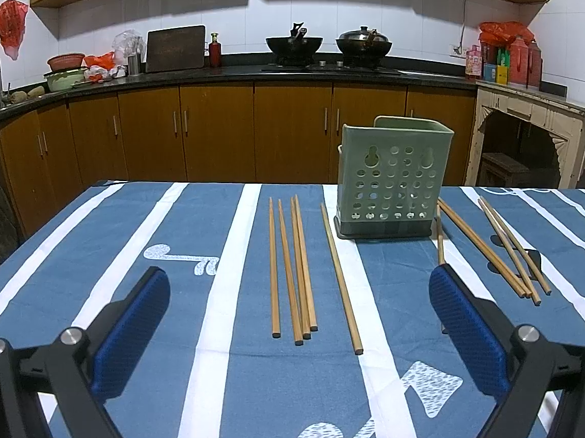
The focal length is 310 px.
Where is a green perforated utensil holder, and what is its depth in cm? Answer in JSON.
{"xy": [391, 162], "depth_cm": 35.2}
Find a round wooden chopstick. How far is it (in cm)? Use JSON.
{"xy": [535, 269], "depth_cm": 30.1}
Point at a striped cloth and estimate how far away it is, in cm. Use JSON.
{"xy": [235, 419], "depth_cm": 16.7}
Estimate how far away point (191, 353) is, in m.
0.218
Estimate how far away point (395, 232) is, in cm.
39.4
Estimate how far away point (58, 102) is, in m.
1.357
